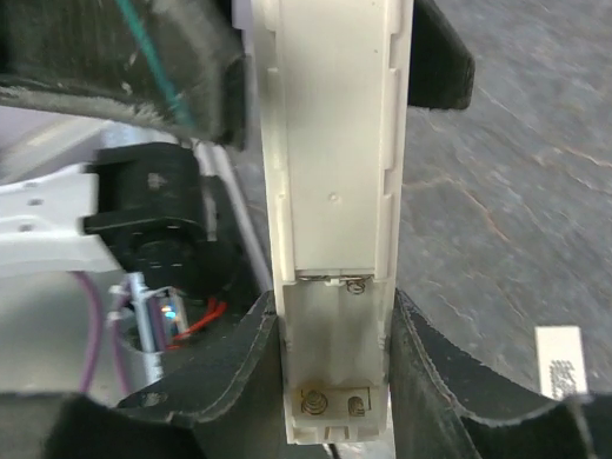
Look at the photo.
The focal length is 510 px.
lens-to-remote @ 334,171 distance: 107 millimeters
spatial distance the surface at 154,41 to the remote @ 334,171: 44 millimeters
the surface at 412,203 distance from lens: 426 millimeters
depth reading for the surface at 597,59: 424 millimeters
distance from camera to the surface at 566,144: 400 millimeters
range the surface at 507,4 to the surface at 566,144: 174 millimeters
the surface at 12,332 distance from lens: 518 millimeters
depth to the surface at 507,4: 486 millimeters
